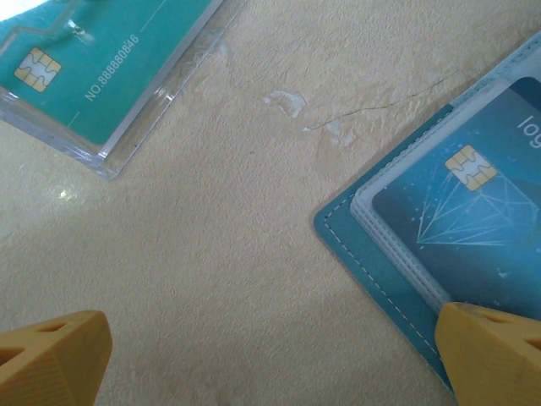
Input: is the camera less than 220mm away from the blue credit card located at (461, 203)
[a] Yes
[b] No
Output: [a] Yes
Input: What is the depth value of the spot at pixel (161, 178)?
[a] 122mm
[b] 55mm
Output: [a] 122mm
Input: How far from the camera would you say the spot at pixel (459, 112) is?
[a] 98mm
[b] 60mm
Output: [a] 98mm
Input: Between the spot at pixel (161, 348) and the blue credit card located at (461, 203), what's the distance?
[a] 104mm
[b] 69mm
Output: [a] 104mm
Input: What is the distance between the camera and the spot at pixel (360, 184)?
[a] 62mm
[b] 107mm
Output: [b] 107mm
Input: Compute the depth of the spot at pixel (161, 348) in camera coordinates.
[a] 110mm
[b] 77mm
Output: [a] 110mm
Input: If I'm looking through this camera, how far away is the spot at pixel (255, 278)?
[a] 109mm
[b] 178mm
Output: [a] 109mm
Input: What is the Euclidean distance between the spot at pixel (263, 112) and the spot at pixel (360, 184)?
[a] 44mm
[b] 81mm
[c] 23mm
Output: [a] 44mm
